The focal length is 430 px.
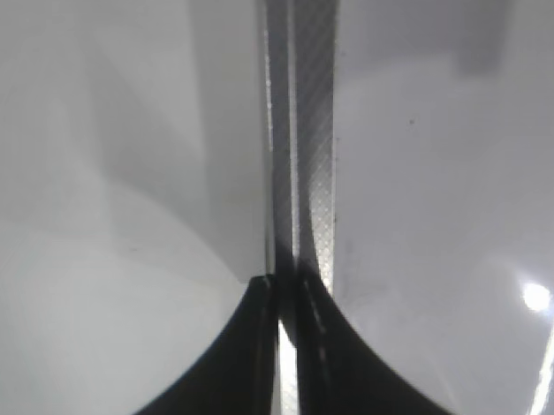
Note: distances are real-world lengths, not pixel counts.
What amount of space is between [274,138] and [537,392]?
0.138 m

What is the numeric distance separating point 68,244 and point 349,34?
92 millimetres

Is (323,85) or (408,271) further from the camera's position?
(408,271)

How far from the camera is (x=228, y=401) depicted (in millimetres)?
65

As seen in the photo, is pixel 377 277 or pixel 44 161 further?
pixel 377 277

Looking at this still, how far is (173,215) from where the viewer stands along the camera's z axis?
12.0cm

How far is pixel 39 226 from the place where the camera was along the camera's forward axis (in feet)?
0.385

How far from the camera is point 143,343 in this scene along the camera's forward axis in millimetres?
135

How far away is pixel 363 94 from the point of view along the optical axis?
110 mm

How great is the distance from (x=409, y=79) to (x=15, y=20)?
0.094 meters

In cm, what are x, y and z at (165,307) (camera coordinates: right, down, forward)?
(-3.3, 3.0, 13.1)

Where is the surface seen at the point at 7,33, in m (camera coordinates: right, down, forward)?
(-0.061, -0.040, 0.098)

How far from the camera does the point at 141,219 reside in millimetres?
119

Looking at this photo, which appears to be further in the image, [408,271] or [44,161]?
[408,271]

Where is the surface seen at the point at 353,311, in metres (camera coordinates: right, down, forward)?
(0.024, 0.032, 0.136)

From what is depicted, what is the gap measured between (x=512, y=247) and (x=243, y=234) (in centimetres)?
8.3

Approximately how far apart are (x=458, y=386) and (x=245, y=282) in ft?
0.286

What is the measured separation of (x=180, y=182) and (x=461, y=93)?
0.254 ft

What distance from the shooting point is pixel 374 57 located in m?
0.107

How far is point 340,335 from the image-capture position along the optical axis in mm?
87

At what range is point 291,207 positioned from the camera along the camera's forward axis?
4.71 inches
